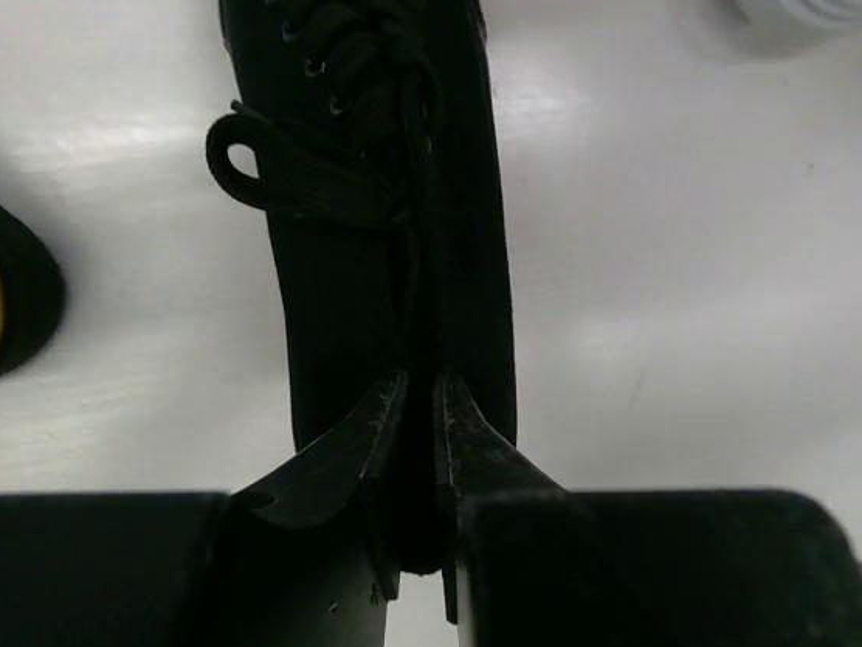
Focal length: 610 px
How far ahead along the tool axis is the black shoe near (16,270) from the TCP?
(1) 30 millimetres (2) 14 millimetres (3) 61 millimetres (4) 125 millimetres
=> (3)
what sideways move puts the gripper in line with the black shoe near (16,270)?
(1) left 141 millimetres (2) right 141 millimetres
=> (1)
